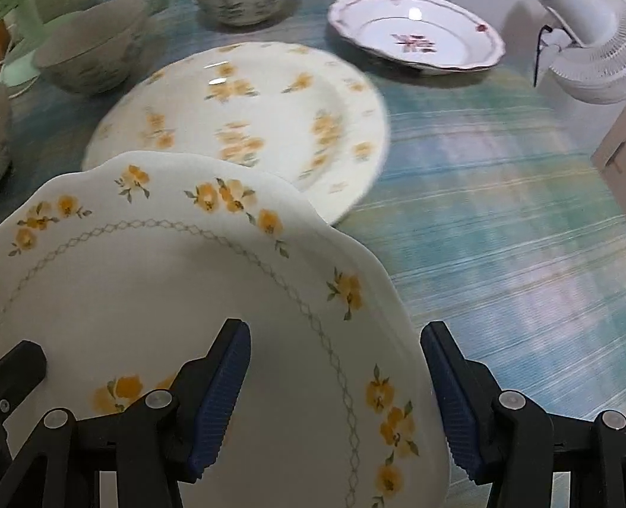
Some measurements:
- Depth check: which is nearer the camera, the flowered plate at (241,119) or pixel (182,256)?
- Pixel (182,256).
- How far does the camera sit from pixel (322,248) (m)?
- 0.117 m.
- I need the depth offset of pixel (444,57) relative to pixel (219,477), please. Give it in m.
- 0.192 m.
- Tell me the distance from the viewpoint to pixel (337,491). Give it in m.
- 0.099 m.
